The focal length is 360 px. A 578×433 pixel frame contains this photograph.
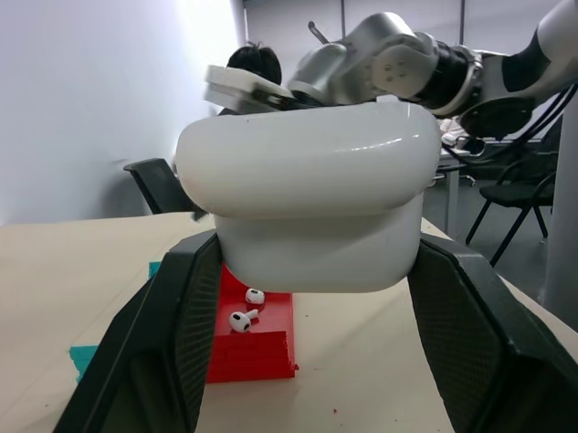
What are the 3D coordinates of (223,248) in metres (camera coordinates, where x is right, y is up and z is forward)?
(-0.017, -0.008, 0.092)

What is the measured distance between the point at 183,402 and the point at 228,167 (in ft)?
0.150

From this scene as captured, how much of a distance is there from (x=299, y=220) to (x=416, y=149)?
0.096 ft

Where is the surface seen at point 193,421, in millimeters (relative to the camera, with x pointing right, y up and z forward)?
(-19, -40, 69)

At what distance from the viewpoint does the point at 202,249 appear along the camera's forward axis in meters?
0.082

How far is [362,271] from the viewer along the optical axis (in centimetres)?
8.4

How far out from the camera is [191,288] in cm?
7.0

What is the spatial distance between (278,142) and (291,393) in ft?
0.792

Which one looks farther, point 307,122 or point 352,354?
point 352,354

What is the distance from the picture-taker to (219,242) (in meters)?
0.092

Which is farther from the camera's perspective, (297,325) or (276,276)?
(297,325)

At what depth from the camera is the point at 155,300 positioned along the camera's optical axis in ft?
0.218

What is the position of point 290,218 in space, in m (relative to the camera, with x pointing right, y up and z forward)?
(0.000, -0.001, 0.081)

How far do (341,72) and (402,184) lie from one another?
0.825ft

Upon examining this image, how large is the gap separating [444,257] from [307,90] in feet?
0.785

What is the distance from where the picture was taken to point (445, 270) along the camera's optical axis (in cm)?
7.5

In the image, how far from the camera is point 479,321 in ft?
0.205

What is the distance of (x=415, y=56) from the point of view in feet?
0.944

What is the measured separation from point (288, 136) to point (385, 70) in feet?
0.838

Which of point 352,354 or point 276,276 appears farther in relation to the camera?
point 352,354

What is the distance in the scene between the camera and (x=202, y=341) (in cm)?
7.4
